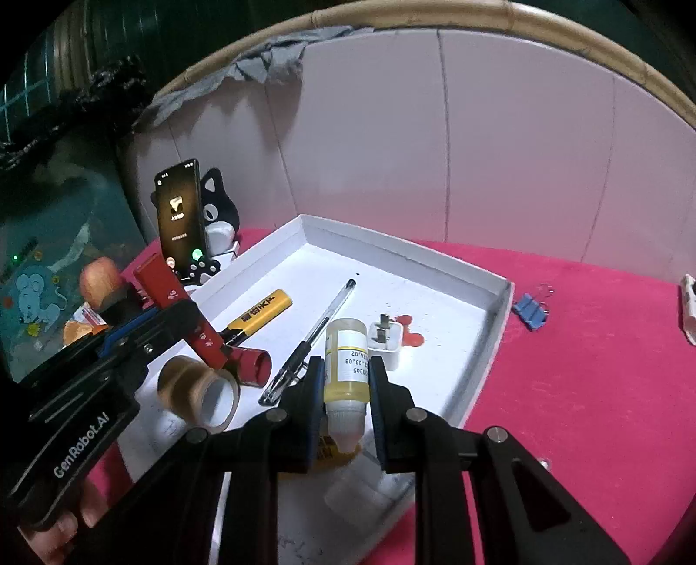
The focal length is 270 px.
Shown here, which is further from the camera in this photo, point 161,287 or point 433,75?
point 433,75

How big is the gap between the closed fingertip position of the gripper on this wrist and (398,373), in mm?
80

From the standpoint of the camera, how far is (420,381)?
187mm

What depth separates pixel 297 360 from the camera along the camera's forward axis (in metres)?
0.207

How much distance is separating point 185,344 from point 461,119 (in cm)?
36.1

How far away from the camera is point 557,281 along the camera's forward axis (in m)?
0.229

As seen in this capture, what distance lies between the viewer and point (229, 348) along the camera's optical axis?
15.4cm

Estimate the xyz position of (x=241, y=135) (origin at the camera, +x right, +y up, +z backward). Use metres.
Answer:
(-0.136, 0.204, -0.283)

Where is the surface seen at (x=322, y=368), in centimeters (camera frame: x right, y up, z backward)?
(-1.0, -3.2, -11.2)

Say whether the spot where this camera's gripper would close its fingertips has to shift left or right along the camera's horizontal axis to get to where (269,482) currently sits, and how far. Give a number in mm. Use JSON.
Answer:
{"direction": "left", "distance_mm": 20}

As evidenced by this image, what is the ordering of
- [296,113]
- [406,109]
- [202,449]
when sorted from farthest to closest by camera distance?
[296,113], [406,109], [202,449]

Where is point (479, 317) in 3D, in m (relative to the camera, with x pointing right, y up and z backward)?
(0.119, -0.021, -0.219)

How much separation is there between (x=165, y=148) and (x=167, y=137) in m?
0.024

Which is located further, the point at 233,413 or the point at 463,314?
the point at 463,314

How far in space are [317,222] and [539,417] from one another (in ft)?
0.964

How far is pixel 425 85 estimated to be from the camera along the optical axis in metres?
0.190

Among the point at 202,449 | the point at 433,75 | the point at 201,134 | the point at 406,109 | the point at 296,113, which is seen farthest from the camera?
the point at 201,134

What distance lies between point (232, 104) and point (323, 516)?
16.50 inches

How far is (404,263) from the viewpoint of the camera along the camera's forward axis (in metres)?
0.258

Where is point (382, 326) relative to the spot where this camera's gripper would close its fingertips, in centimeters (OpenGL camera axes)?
(2.4, 1.4, -5.7)

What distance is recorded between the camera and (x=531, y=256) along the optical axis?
0.866 feet

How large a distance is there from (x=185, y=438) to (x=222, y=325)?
0.687 feet

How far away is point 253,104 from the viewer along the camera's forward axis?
0.248 meters

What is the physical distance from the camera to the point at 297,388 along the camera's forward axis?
0.095 m

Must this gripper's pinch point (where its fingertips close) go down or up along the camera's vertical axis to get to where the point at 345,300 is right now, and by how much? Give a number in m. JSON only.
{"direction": "up", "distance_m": 0.030}

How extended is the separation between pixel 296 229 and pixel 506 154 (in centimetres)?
25.5

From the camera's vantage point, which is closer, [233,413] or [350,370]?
[350,370]
